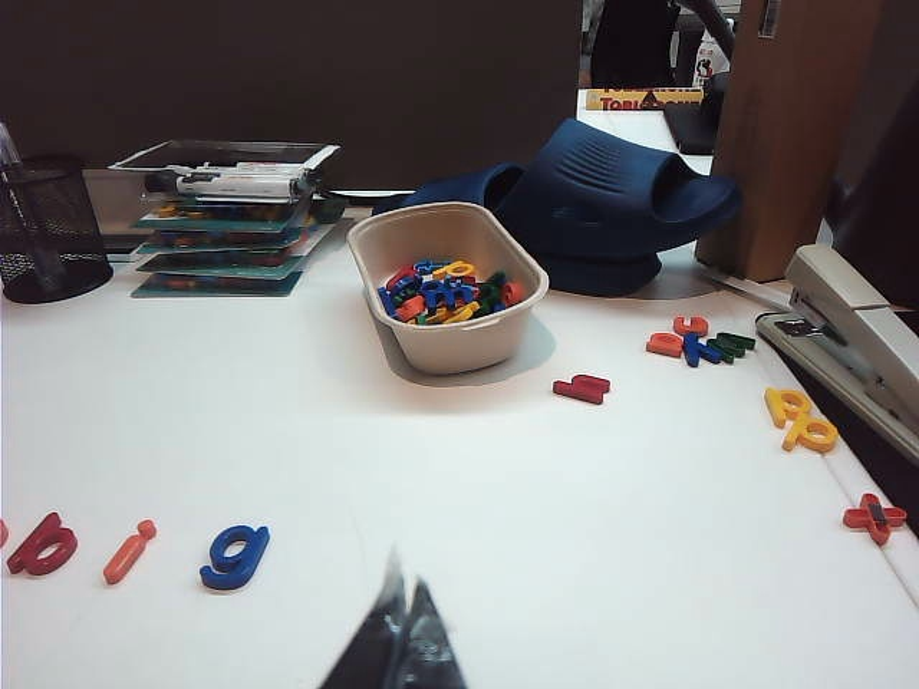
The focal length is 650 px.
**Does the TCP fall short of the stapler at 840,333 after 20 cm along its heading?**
Yes.

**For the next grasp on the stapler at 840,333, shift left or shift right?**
right

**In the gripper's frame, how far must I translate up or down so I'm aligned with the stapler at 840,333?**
Down 12.5 cm.

